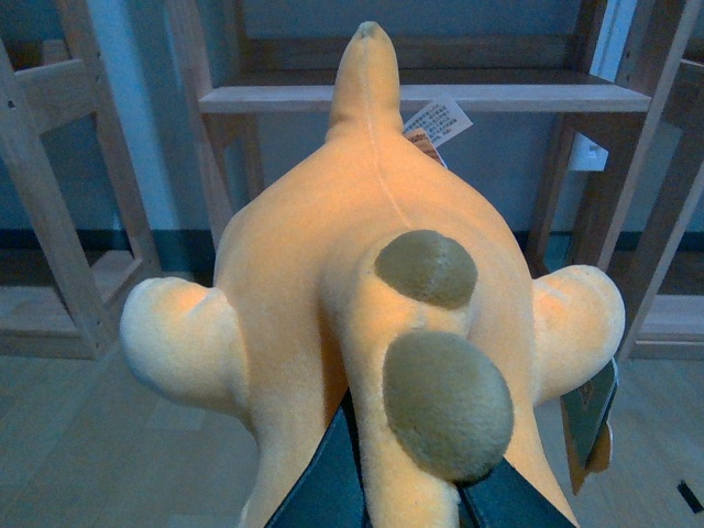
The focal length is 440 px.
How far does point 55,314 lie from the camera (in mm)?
911

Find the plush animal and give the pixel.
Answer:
(331, 276)

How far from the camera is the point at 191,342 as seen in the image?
133mm

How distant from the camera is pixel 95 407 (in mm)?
764

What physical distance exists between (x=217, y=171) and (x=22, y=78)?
0.341m

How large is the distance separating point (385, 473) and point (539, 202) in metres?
1.108

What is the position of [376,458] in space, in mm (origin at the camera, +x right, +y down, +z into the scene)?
(4, 28, 64)

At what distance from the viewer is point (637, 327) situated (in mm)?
824

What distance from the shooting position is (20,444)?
0.705 metres

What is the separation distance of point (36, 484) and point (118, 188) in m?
0.599

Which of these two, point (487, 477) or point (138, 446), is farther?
point (138, 446)

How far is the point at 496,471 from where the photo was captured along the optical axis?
66 mm

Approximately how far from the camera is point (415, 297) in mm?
72

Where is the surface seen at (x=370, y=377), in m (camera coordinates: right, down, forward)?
(0.003, 0.017, 0.068)

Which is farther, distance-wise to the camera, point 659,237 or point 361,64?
point 659,237

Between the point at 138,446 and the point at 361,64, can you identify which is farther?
the point at 138,446

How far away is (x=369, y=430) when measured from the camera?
66 millimetres

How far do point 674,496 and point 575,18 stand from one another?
0.844 metres
